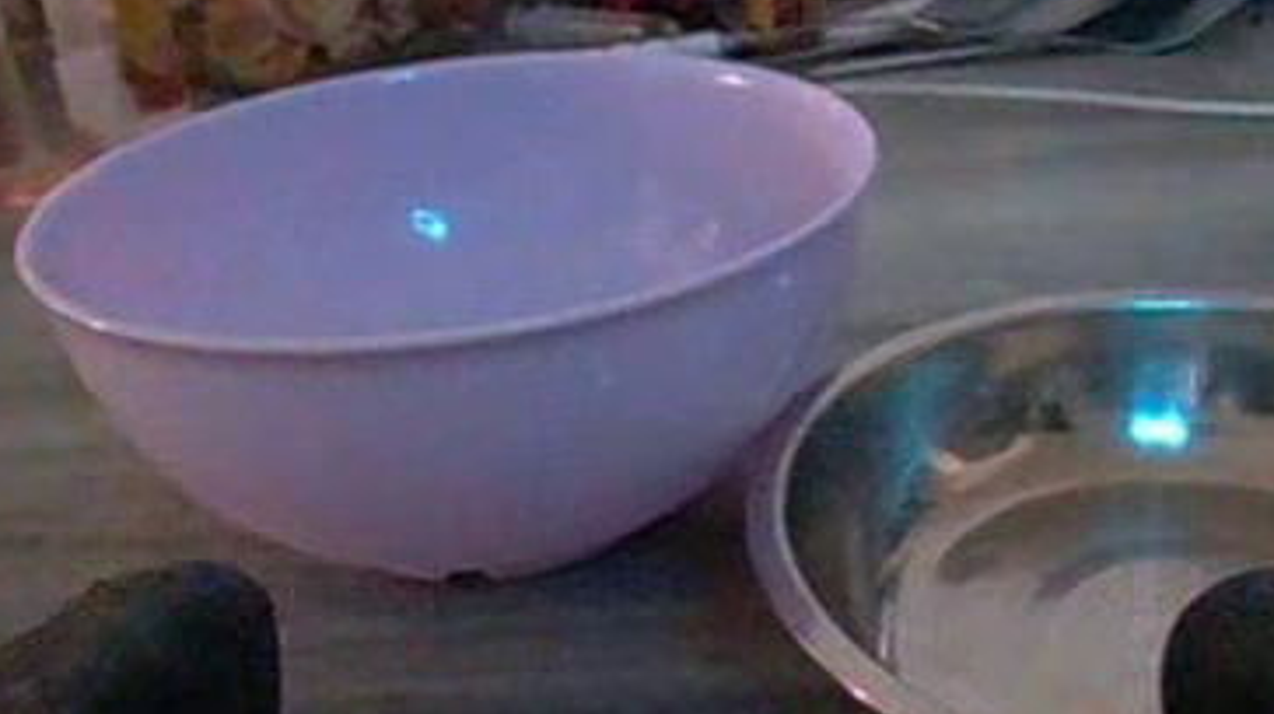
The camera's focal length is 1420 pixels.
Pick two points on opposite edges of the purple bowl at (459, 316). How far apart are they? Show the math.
Physical size ~ 12.0 cm
Edge pixels: (57, 334), (840, 300)
Apparent size = sqrt((840 - 57)**2 + (334 - 300)**2) = 784 px
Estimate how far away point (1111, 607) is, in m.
0.23
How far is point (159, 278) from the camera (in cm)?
27.0
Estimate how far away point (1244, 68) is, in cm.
48.9
